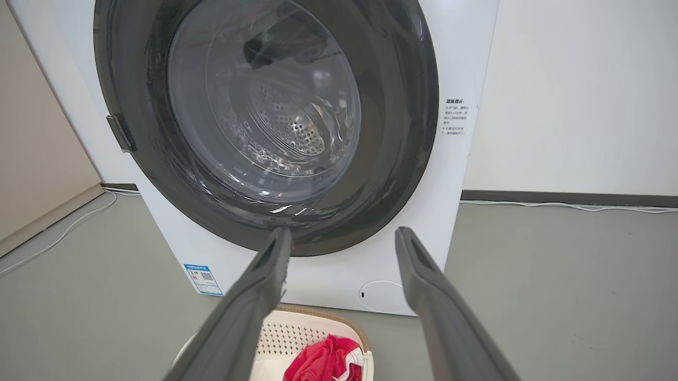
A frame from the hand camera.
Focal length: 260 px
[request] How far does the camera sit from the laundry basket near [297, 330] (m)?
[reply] 0.491 m
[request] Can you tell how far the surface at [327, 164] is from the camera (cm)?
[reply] 41.8 cm
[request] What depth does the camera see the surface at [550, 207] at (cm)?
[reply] 86.4 cm
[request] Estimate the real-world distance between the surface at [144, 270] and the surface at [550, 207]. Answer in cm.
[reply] 134.5 cm
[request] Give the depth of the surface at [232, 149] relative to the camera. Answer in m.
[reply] 0.450 m
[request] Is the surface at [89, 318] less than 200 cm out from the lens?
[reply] Yes
